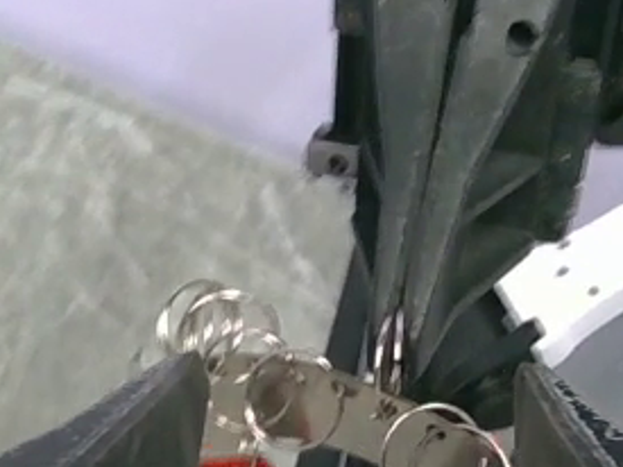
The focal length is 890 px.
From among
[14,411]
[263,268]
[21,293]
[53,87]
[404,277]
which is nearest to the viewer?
[404,277]

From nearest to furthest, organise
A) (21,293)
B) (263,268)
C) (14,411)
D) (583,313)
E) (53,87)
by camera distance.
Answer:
(583,313) → (14,411) → (21,293) → (263,268) → (53,87)

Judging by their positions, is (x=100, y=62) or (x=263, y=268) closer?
(x=263, y=268)

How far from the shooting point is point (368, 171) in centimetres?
24.5

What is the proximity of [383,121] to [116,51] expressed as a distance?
25.88 inches

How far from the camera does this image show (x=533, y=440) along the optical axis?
0.409ft

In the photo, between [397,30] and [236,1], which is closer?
[397,30]

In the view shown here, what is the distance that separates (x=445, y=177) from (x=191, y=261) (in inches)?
19.66

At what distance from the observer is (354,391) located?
0.593ft

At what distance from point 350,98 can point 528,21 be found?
64mm

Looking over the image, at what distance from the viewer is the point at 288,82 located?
79.8cm

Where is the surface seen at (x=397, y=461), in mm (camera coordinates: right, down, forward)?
(18, 47, 181)

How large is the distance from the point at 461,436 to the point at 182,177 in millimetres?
579

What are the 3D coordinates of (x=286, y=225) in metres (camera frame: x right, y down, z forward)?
(-0.019, -0.006, 0.741)

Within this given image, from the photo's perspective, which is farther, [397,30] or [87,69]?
[87,69]

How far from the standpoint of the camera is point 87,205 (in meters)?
0.678

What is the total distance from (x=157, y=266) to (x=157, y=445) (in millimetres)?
547

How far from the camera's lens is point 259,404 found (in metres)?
0.181

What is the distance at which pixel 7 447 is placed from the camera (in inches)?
20.58

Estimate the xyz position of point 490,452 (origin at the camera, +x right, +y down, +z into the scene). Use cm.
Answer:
(3.7, 4.6, 18.1)

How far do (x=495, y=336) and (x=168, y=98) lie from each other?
1.440 ft

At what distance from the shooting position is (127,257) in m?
0.657

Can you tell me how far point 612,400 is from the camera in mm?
724
